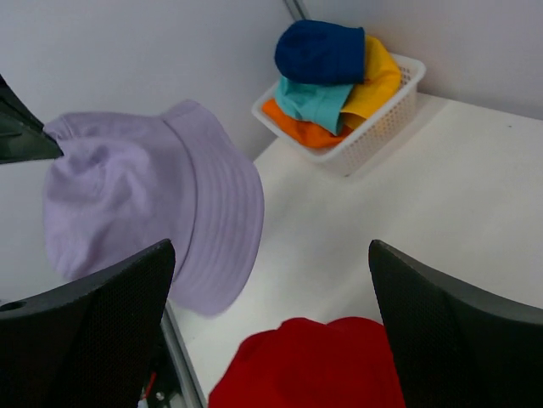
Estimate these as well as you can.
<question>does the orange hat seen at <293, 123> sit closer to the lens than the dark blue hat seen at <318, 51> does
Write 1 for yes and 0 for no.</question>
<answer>0</answer>
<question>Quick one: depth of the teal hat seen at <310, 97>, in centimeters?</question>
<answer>68.0 centimeters</answer>
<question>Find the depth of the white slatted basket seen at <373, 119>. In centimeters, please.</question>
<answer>56.5 centimeters</answer>
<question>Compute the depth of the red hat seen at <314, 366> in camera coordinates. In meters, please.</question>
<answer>0.265 meters</answer>
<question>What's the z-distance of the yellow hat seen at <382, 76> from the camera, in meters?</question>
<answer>0.621 meters</answer>
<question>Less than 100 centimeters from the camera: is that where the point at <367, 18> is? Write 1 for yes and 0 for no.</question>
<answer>1</answer>
